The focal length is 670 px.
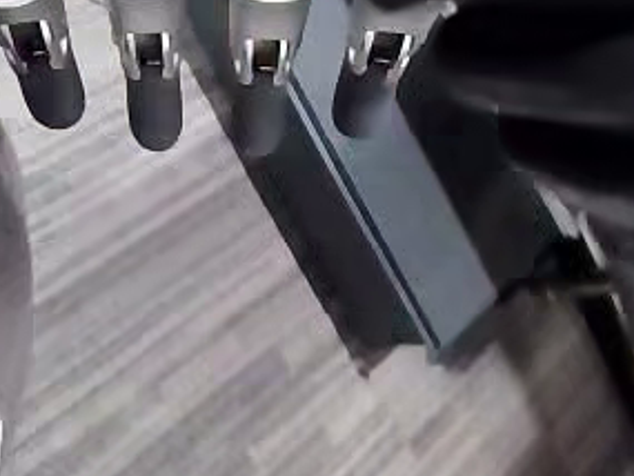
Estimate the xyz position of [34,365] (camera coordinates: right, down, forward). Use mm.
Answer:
(-246, 111, 562)

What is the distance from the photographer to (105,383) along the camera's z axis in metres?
0.593

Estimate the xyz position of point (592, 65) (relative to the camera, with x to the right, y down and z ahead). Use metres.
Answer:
(0.024, -0.015, 0.066)

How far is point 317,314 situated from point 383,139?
205 mm

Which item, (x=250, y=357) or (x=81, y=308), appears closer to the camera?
(x=81, y=308)

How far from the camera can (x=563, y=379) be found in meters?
0.936

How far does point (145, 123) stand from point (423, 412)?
27.23 inches

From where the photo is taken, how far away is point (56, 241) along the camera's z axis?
59.2cm

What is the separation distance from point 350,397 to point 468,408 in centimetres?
17.4

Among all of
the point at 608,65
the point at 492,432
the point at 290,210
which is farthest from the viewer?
the point at 492,432

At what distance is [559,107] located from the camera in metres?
0.073

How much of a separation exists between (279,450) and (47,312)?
271 mm

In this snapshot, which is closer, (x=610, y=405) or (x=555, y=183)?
(x=555, y=183)

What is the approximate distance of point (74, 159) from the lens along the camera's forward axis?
614 millimetres

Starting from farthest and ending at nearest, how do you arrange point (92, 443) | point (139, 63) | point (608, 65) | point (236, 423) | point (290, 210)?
point (290, 210), point (236, 423), point (92, 443), point (139, 63), point (608, 65)

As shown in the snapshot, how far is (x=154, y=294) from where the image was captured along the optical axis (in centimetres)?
63.3

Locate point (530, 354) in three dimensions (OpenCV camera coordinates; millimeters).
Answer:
(273, 153, 907)

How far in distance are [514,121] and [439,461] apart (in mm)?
769

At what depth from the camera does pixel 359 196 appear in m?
0.609

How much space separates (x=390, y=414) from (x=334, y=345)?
0.349 feet

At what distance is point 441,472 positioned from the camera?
31.10 inches

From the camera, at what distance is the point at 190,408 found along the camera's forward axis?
0.633 meters

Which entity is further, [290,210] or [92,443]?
[290,210]
